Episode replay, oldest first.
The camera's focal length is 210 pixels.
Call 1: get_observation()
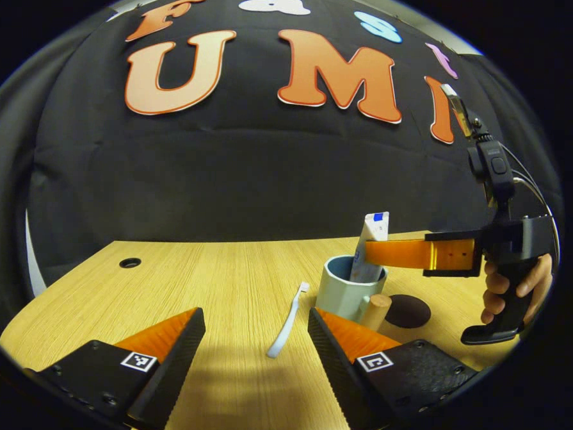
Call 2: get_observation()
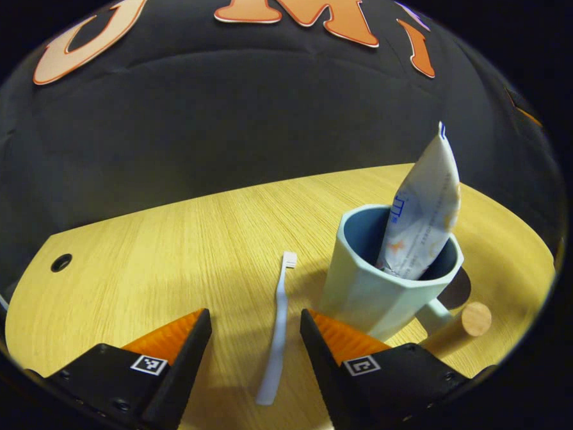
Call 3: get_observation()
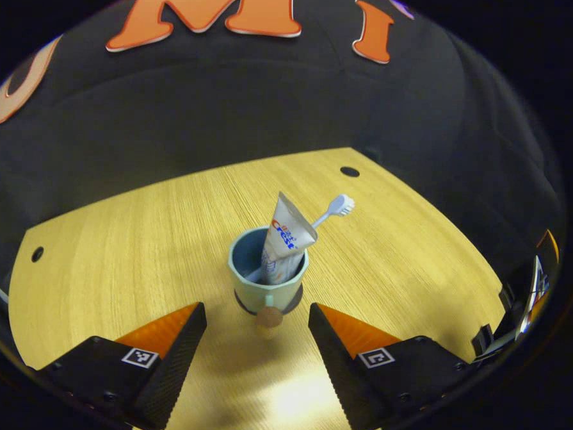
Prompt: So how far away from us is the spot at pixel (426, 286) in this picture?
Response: 27.0 cm.

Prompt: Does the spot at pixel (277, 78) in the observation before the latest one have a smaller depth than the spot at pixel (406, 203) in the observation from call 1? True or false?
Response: True.

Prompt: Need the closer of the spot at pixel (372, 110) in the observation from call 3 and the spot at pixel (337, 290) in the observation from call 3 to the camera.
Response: The spot at pixel (337, 290) in the observation from call 3.

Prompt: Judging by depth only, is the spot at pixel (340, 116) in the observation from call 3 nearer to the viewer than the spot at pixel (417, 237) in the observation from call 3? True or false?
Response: False.

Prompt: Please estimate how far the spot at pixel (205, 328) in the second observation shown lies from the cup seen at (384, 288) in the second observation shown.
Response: 13.0 cm.

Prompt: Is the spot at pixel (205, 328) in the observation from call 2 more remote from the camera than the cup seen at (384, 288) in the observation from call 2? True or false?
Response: True.

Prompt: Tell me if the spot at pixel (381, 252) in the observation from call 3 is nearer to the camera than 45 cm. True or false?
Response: True.

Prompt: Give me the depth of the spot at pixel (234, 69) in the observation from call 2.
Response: 26.7 cm.

